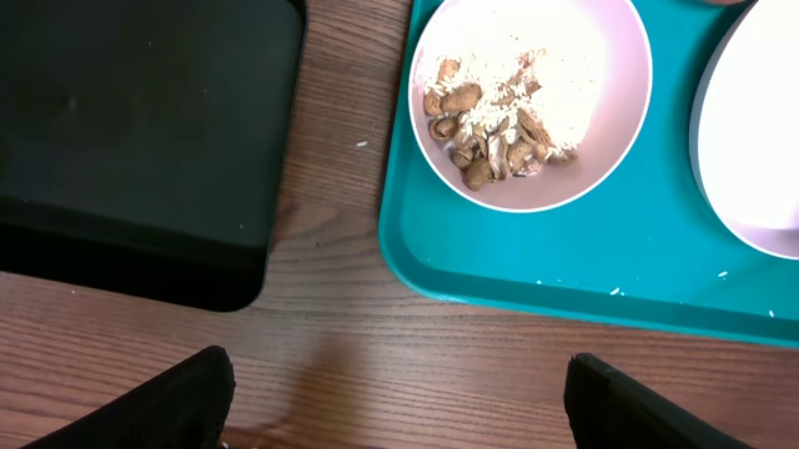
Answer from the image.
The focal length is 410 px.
The teal tray at x=639, y=241 is where the black tray at x=147, y=82 has to end up. Which way does it move, left or right?
Answer: right
To reach the teal tray at x=639, y=241, which vertical direction in the picture must the black tray at x=147, y=82 travel?
Answer: down
